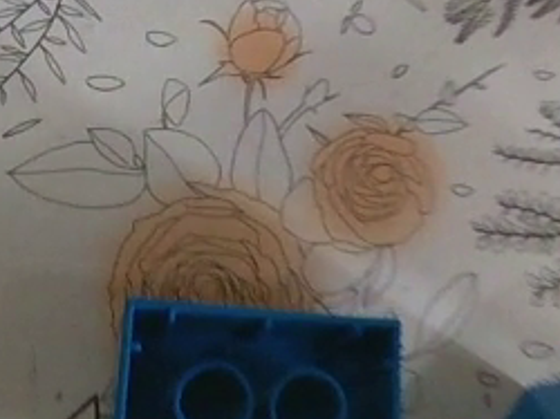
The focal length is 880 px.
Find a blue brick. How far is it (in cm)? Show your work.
Pixel: (243, 406)
Opposite edges: (117, 400), (399, 406)
Size in pixels = √((399 - 117)² + (406 - 400)²) = 282 px
Real size ≈ 4.7 cm
Distance from the camera = focal length × real size / size in pixels = 880 × 4.7 / 282 = 14.7 cm
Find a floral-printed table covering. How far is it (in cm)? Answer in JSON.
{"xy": [545, 16], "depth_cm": 21.0}
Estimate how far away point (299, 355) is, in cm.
15.1
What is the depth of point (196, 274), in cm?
17.0
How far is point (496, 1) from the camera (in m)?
0.21
